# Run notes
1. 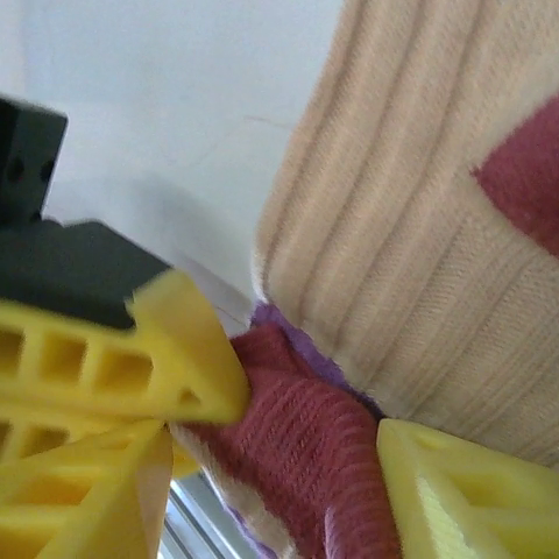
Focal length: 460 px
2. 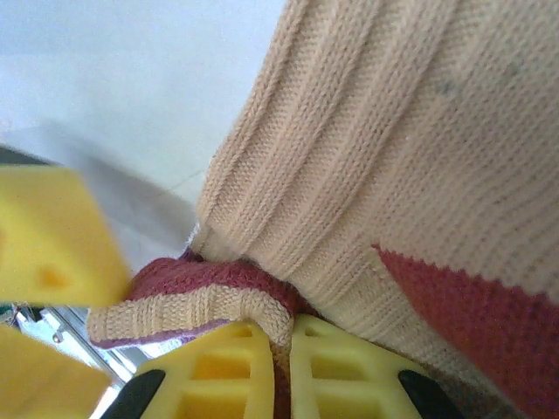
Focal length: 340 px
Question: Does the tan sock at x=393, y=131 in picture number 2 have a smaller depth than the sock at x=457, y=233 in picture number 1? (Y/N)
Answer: Y

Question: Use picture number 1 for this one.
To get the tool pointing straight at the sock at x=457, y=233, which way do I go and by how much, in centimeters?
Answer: Right 3.7 centimetres; up 3.9 centimetres

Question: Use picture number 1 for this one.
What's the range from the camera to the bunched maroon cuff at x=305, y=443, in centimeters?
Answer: About 9.5 centimetres

